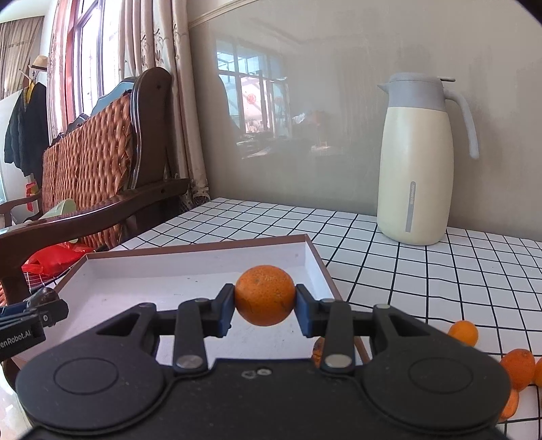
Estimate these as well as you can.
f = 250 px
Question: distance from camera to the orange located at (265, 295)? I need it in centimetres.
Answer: 11.8 centimeters

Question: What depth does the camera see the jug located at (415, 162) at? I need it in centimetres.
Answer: 31.3 centimeters

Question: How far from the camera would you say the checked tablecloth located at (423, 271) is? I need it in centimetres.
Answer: 29.4 centimeters

